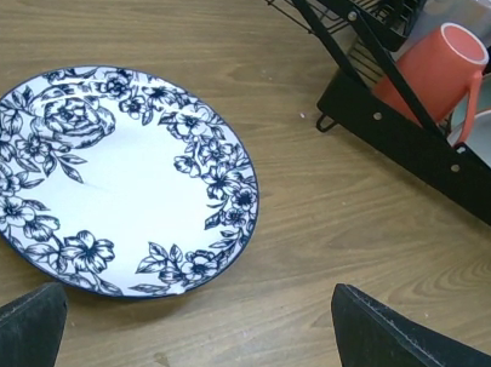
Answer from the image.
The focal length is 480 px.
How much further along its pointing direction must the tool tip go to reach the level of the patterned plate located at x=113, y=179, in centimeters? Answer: roughly 19.0 cm
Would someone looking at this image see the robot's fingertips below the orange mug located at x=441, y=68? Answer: yes
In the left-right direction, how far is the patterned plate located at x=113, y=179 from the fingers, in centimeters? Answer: left 7.5 cm
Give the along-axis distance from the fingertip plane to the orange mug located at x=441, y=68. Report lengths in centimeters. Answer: roughly 33.4 cm
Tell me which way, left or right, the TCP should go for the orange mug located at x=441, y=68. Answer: right
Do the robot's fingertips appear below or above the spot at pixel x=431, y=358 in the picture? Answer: above
